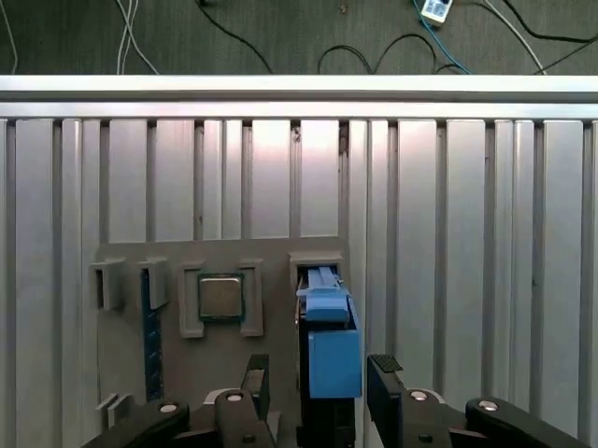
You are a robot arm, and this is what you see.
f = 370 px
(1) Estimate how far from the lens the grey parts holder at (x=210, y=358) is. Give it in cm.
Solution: ~31.6 cm
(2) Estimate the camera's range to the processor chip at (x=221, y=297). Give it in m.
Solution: ~0.303 m
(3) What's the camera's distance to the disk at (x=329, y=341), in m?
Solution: ~0.161 m
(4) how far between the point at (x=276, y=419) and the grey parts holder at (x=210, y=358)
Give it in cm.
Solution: ~7.6 cm
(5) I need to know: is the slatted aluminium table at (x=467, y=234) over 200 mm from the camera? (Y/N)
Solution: Y
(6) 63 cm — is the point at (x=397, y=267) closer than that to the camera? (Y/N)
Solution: Y
